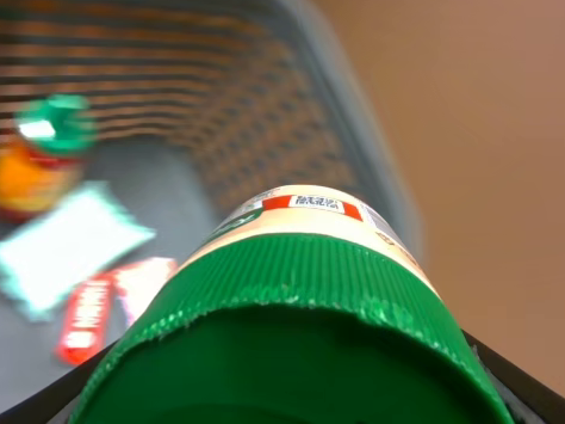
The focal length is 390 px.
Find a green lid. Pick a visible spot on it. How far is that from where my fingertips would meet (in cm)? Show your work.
Where the fingertips would meet: at (294, 346), depth ≈ 9.5 cm
Green lid: at (54, 126), depth ≈ 26.5 cm
Ahead = object depth − fingertip depth = 26.5 − 9.5 = 17.0 cm
Right of the fingertips ≈ -16.7 cm
Down from the fingertips ≈ -9.1 cm
Distance = √(ahead² + right² + down²) = √(17.0² + (-16.7)² + (-9.1)²) = 25.5 cm
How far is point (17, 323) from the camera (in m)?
0.341
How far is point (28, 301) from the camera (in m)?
0.338
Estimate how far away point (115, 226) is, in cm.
38.8
